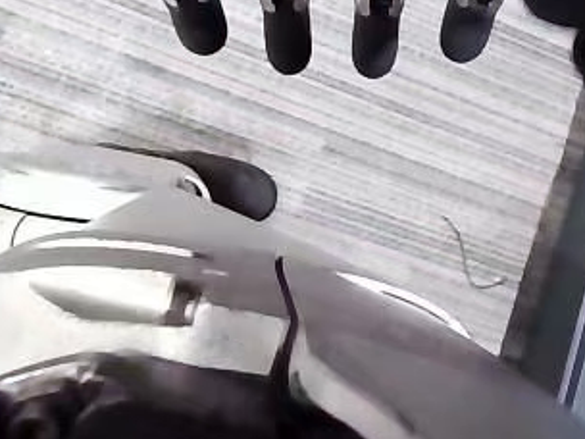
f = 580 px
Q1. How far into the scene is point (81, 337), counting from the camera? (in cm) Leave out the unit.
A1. 11.1

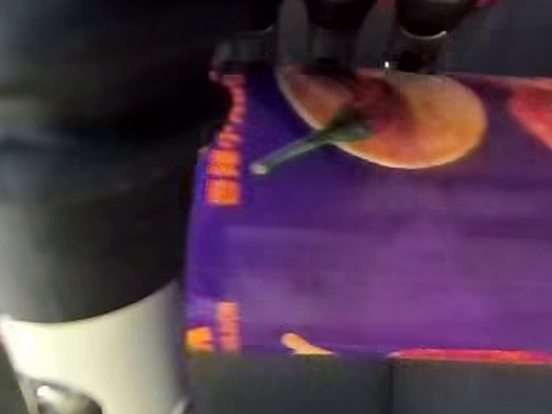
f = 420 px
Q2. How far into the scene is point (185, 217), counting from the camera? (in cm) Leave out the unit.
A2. 6.1

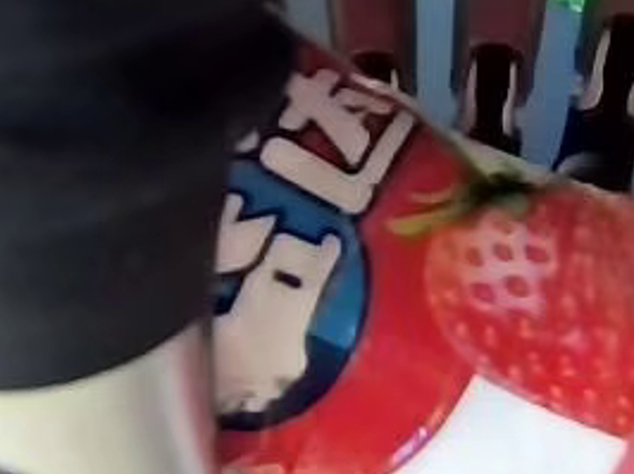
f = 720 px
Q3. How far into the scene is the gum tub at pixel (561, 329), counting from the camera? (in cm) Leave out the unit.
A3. 8.2

